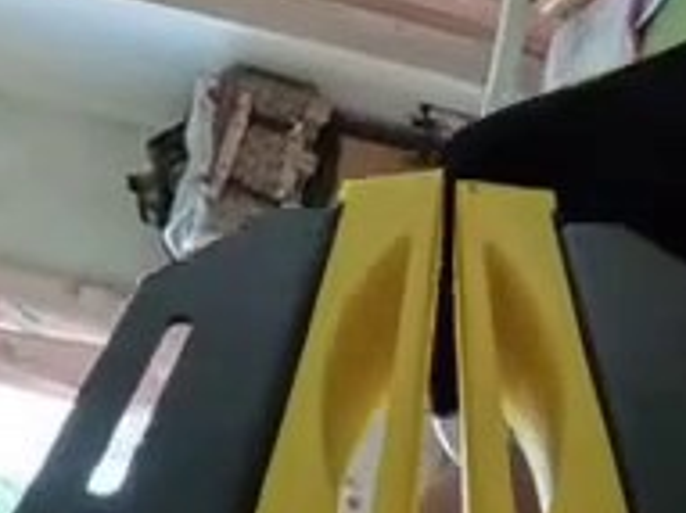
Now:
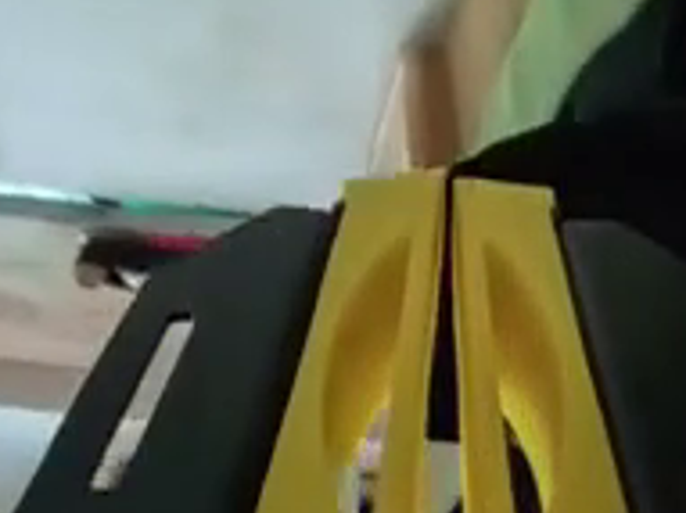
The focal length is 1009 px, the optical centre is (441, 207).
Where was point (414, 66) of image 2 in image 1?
out of view
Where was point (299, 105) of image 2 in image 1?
out of view
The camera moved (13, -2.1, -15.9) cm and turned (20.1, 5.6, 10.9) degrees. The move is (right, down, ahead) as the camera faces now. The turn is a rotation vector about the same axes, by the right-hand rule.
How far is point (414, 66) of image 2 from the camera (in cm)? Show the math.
In image 1: out of view, so can't triangulate
Depth ~ 179.7 cm
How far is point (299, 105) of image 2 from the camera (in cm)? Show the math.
In image 1: out of view, so can't triangulate
Depth ~ 203.8 cm
